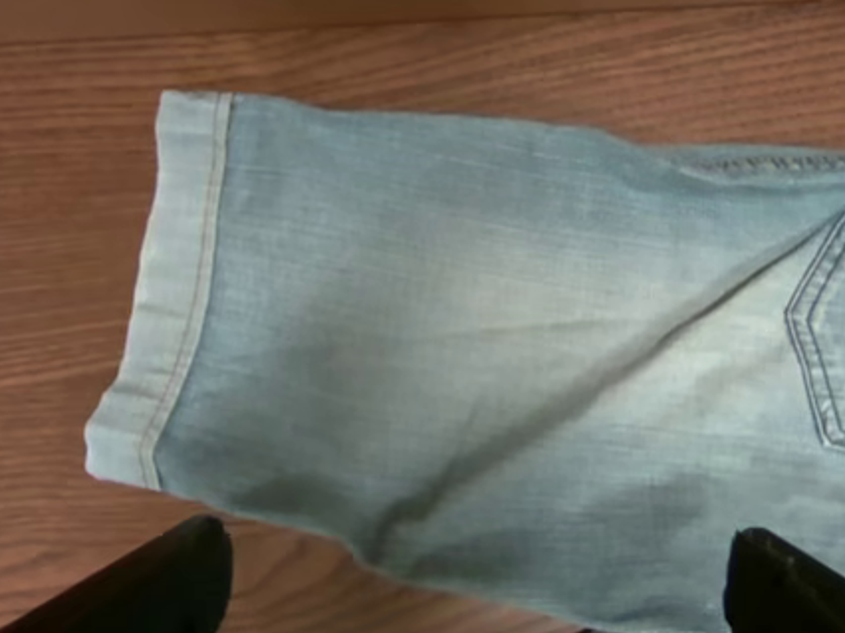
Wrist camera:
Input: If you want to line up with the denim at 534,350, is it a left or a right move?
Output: Looks like right.
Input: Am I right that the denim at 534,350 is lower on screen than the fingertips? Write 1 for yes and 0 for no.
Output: 0.
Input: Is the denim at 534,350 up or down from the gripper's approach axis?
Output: The gripper should go down.
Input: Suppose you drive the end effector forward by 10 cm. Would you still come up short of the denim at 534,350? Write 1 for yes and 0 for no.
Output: 1
